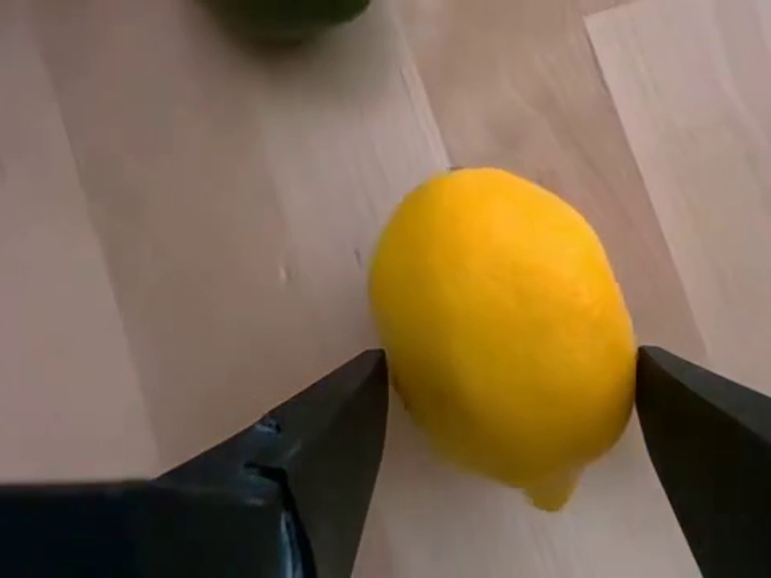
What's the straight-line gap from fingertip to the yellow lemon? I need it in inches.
0.9
